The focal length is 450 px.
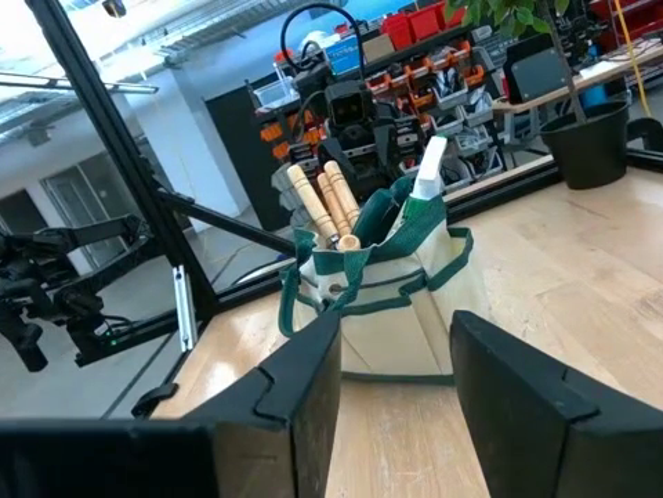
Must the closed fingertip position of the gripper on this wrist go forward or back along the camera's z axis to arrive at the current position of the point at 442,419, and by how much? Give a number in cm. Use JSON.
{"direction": "forward", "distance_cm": 23.0}

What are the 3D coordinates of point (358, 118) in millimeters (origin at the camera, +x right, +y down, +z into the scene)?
(37, -175, 601)

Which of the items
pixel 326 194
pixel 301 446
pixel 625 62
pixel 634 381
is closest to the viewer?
pixel 301 446

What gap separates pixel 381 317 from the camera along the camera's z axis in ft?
1.139

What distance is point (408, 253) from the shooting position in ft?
1.069

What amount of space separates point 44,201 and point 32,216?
0.713 ft

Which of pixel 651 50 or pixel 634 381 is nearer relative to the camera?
pixel 634 381

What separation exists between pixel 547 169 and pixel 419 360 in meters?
0.541

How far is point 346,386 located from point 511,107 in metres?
2.057

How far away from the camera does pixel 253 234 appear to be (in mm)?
765

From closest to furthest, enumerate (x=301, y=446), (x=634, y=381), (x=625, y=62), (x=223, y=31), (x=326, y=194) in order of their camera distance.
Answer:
(x=301, y=446), (x=634, y=381), (x=326, y=194), (x=625, y=62), (x=223, y=31)

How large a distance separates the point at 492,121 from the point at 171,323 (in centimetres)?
202.6

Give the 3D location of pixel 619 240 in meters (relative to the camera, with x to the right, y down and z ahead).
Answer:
(0.315, -0.010, 0.473)

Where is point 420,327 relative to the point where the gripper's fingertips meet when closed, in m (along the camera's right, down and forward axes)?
(0.053, 0.040, 0.229)

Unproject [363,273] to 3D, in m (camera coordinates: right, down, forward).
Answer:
(0.024, 0.018, 0.331)

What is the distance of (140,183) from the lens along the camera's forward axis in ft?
2.417

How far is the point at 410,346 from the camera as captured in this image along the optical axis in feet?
1.164

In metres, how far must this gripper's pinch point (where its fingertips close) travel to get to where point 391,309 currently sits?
0.228

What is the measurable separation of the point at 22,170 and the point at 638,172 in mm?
5914

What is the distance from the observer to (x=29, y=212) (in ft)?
16.728

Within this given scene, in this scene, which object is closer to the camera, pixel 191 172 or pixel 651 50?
pixel 651 50

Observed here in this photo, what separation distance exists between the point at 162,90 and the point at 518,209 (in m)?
5.425

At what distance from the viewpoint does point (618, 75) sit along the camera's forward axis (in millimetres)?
2070

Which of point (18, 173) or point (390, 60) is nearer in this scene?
point (390, 60)

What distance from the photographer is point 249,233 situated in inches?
30.10

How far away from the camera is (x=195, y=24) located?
193.70 inches

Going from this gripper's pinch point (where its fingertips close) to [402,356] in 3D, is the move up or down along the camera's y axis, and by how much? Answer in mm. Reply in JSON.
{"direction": "down", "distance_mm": 69}
